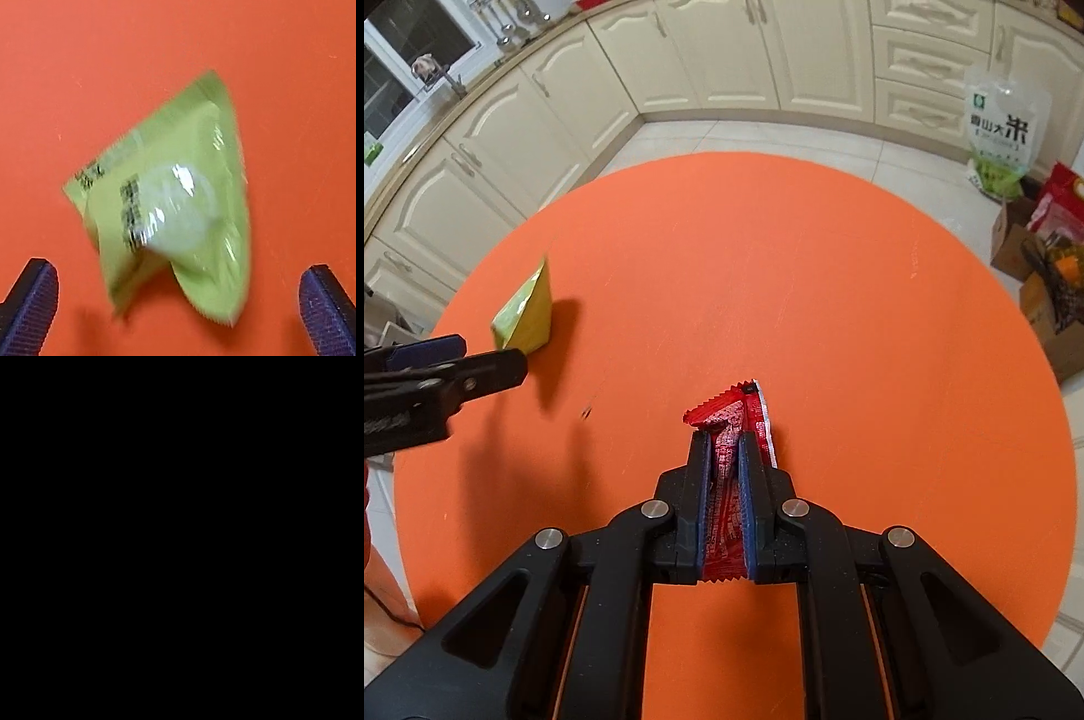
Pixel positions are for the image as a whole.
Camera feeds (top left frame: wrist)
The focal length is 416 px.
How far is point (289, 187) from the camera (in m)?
0.177
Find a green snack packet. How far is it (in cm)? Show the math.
Position in the image: (168, 203)
Edge pixels: (96, 249), (246, 187)
Apparent size = sqrt((246 - 96)^2 + (249 - 187)^2) = 162 px
Actual size: about 5.7 cm
Distance = focal length * actual size / apparent size = 416 * 5.7 / 162 = 14.6 cm
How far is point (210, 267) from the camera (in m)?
0.129
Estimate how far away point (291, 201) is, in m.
0.176
